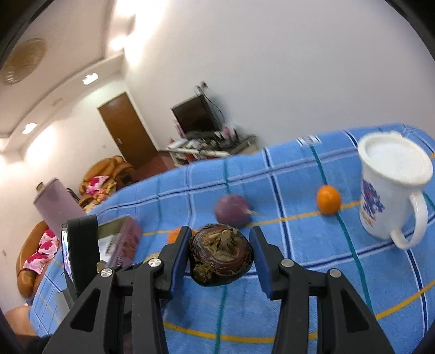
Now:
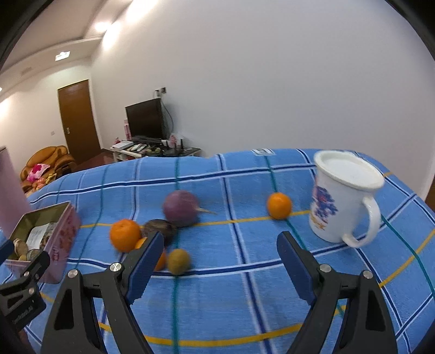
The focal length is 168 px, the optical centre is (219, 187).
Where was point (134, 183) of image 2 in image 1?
[187, 190]
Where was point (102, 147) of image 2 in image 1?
[158, 149]
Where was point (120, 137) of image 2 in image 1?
[173, 136]
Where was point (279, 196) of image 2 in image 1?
[328, 190]
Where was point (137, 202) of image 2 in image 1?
[192, 208]
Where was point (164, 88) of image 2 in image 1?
[203, 83]
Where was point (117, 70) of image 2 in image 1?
[152, 76]
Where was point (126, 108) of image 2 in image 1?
[172, 109]
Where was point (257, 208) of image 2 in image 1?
[307, 203]
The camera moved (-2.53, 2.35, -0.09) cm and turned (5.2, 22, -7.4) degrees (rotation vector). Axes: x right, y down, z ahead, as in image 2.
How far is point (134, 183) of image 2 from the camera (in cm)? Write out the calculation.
In image 1: (187, 190)
Lens distortion: too large to triangulate
Depth by eye ≈ 26.8 cm
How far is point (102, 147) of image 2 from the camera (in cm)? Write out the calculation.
In image 1: (158, 149)
Lens distortion: too large to triangulate
Depth by eye ≈ 345.9 cm
